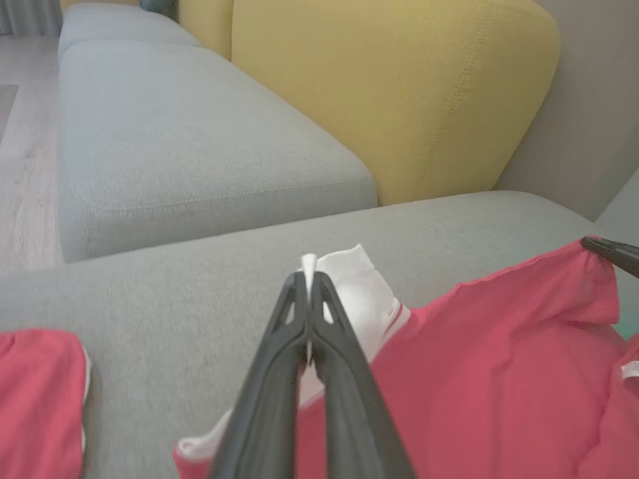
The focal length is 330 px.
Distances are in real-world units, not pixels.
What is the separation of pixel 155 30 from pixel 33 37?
201.1 centimetres

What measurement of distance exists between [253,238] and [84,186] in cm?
28.5

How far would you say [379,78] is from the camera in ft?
2.30

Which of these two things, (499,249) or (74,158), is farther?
(74,158)

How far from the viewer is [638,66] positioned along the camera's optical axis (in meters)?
0.60

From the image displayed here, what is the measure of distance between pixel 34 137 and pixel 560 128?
67.51 inches

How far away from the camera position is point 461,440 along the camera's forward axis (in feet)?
0.71

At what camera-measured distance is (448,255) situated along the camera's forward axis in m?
0.40

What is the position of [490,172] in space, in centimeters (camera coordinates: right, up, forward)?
(39.3, 15.4, 76.7)

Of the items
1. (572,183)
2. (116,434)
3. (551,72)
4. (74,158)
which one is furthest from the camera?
(572,183)

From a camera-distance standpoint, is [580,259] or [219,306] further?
[580,259]

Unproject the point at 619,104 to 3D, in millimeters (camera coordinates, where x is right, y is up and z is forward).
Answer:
(577, 261, 628)

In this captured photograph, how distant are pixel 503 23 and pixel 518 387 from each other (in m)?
0.57

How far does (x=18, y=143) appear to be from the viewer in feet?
3.79

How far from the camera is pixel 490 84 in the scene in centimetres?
58.6

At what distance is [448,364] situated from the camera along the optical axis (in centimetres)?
25.7

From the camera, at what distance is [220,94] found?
0.79 meters

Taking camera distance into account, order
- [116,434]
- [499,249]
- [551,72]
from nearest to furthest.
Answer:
[116,434], [499,249], [551,72]

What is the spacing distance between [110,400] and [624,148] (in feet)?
2.97

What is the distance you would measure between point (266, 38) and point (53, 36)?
8.885 ft

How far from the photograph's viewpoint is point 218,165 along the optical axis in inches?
21.23

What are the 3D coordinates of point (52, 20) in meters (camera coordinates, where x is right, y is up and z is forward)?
(-2.177, 1.797, 2.521)

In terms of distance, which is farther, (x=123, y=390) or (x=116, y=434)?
(x=123, y=390)
